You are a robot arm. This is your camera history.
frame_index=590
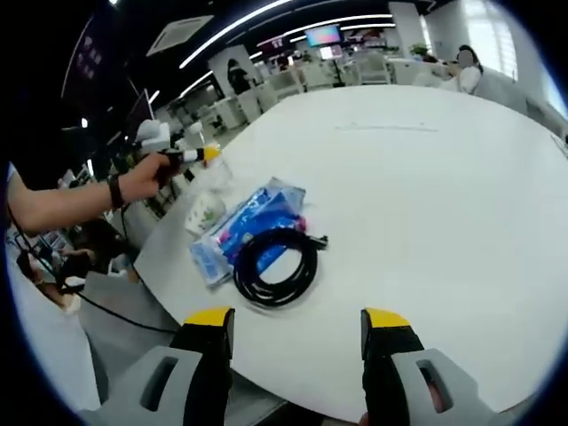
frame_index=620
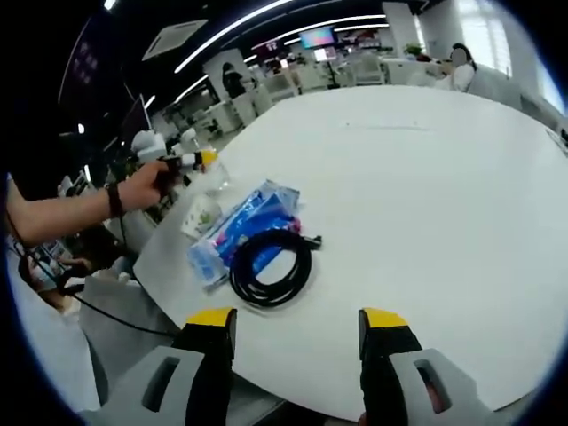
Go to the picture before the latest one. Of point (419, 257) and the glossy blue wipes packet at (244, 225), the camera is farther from the glossy blue wipes packet at (244, 225).
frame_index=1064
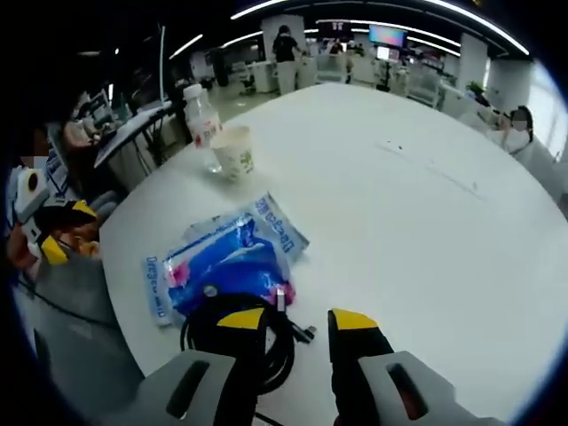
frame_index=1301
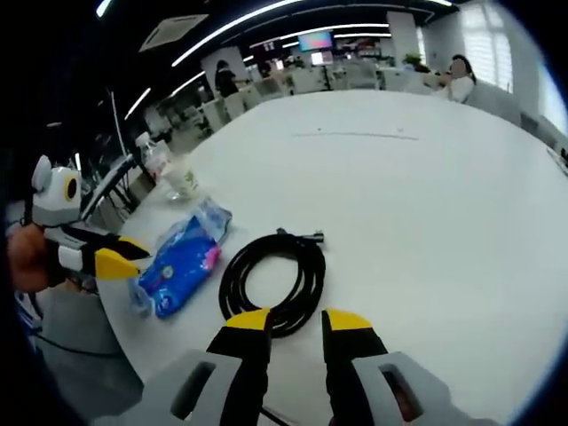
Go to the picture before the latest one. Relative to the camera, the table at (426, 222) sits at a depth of 223 mm.
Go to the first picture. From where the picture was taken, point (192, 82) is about 3527 mm away.
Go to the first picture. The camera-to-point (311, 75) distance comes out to 3464 mm.
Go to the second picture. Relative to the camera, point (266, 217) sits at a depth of 285 mm.
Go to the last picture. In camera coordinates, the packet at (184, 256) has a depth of 217 mm.
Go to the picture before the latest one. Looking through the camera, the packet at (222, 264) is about 179 mm away.
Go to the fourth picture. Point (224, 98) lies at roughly 2682 mm from the camera.
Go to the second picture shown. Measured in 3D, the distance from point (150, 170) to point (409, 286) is 445 mm.
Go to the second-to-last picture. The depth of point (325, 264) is 208 mm.
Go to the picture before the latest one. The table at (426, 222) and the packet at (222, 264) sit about 272 mm from each other.
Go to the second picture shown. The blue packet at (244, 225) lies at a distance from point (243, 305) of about 118 mm.
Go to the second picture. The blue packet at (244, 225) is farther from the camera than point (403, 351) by 229 mm.
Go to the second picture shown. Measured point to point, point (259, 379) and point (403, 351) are 189 mm apart.
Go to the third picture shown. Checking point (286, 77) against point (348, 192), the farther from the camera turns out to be point (286, 77).
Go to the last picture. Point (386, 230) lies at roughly 194 mm from the camera.
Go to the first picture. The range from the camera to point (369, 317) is 85 mm.
